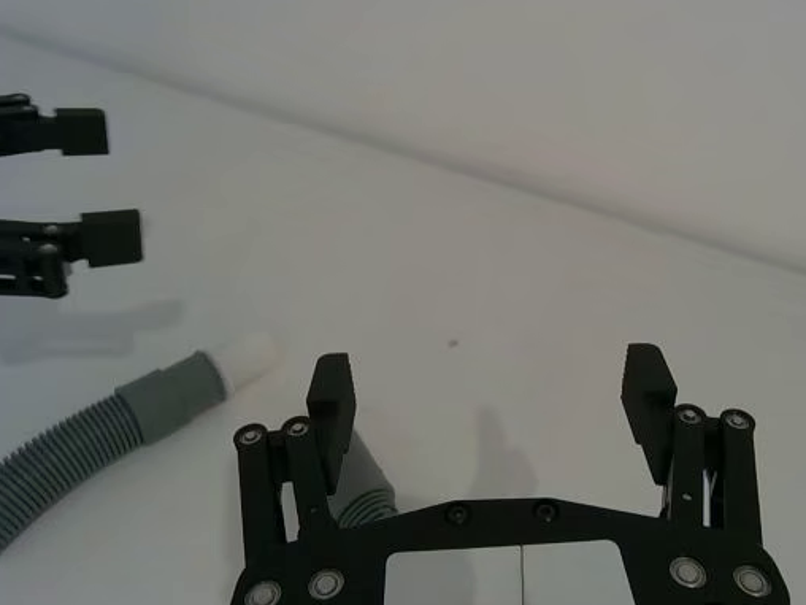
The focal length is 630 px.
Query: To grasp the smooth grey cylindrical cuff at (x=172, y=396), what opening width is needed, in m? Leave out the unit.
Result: 0.026
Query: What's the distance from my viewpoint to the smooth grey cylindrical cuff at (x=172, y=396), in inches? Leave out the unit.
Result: 10.5
